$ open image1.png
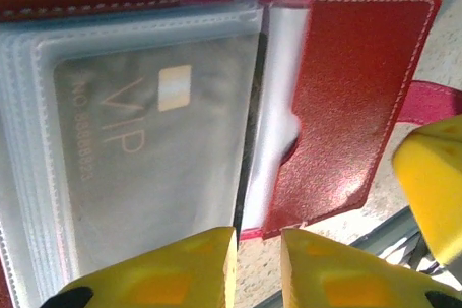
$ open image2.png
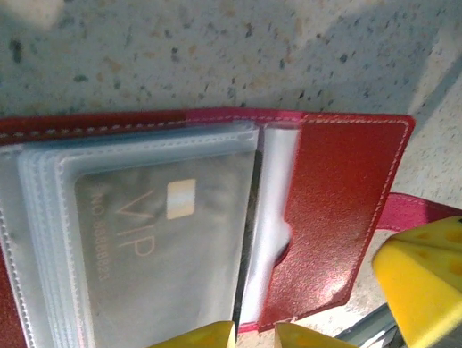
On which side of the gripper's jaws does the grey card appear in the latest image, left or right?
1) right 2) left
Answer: 2) left
